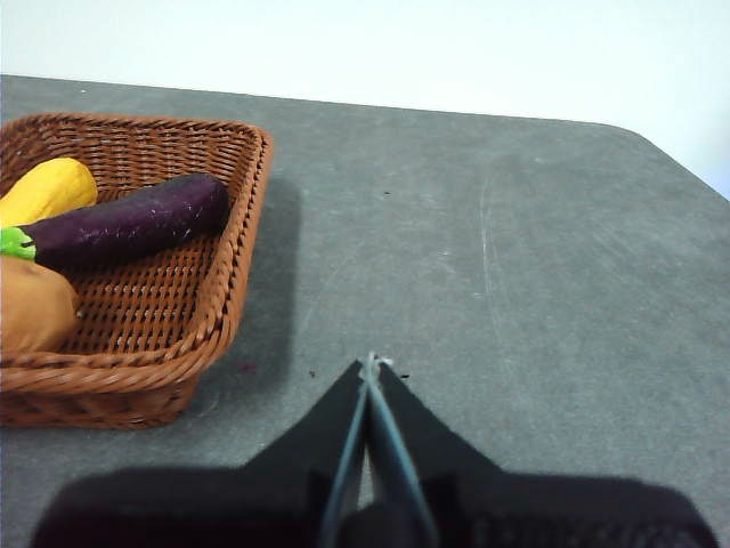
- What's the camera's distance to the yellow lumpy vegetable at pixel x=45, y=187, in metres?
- roughly 0.325 m
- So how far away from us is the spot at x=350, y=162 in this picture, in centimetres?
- roughly 55.2 cm
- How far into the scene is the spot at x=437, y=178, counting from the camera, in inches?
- roughly 21.3 in
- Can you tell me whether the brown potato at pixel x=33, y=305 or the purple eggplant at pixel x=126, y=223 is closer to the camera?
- the brown potato
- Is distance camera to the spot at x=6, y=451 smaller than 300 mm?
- yes
